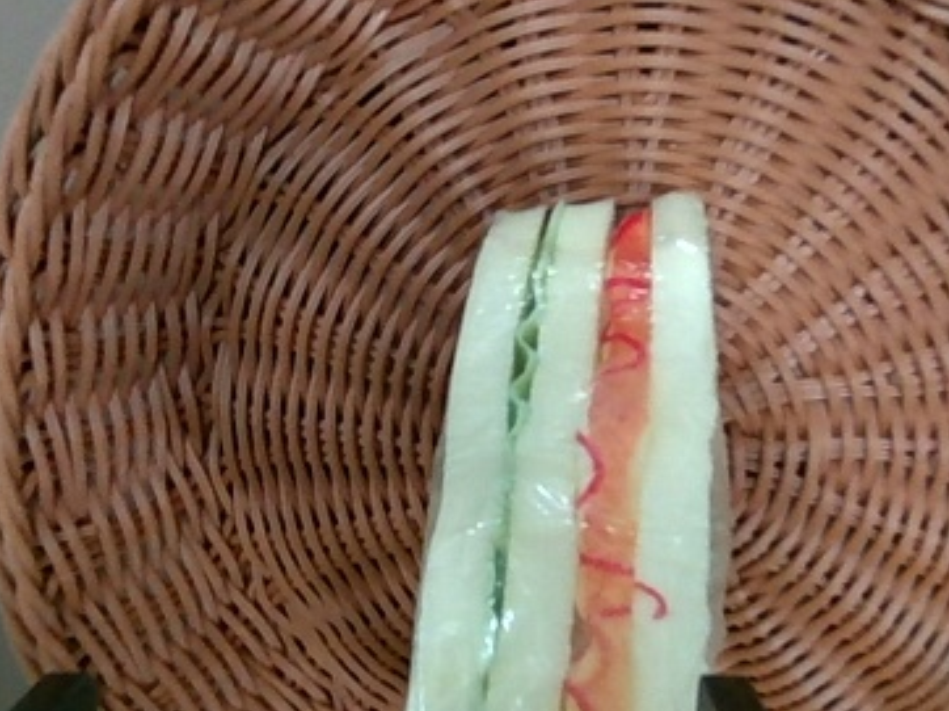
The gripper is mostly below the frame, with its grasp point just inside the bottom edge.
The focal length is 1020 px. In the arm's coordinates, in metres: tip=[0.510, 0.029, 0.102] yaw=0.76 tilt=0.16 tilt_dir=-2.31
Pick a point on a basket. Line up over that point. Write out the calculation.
Basket: pixel (294, 116)
Where the gripper would land: (416, 669)
Offset right in the picture ~ -0.046 m
Offset up in the picture ~ 0.096 m
Picture right, in the arm's axes = (cos(yaw), sin(yaw)) = (cos(0.76), sin(0.76)) = (0.725, 0.689)
Picture up, in the arm's axes = (-sin(yaw), cos(yaw)) = (-0.689, 0.725)
Move = offset right * picture right + offset up * picture up = -0.046 * (0.725, 0.689) + 0.096 * (-0.689, 0.725) = (-0.099, 0.038) m
Goal = tip + move = (0.510, 0.029) + (-0.099, 0.038) = (0.411, 0.067) m
Distance to move = sqrt((-0.099)**2 + 0.038**2) = 0.106 m
Lined up already (within 0.02 m)? 0.106 >= 0.02, so no
